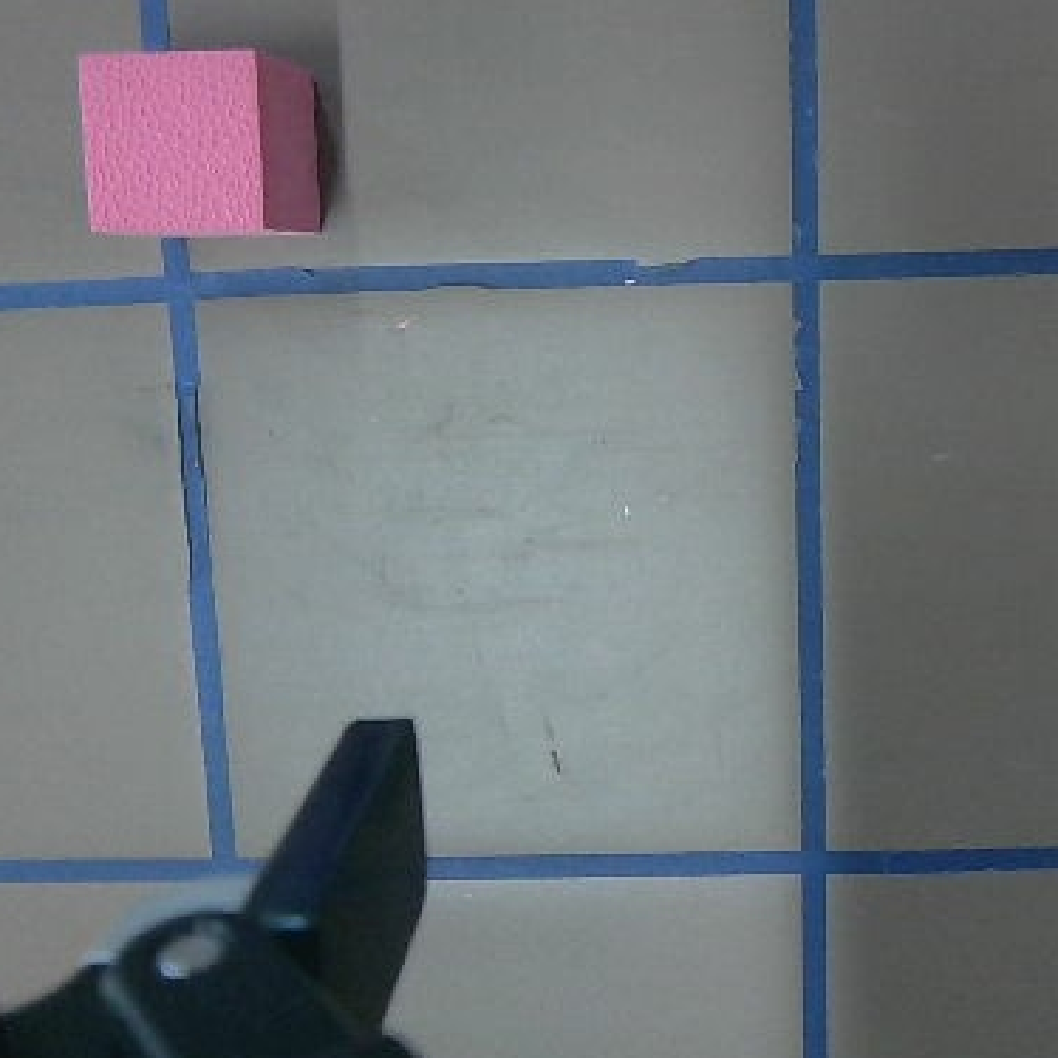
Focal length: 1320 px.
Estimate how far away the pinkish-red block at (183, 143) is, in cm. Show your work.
Physical span ≈ 7.6 cm
Opposite edges: (85, 147), (314, 139)
Span in the image = sqrt((314 - 85)^2 + (147 - 139)^2) = 229 px
Distance from the camera = focal length * physical span / span in the image = 1320 * 7.6 / 229 = 43.8 cm
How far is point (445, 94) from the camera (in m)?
0.49
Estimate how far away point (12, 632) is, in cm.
52.8
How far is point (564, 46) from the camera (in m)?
0.49
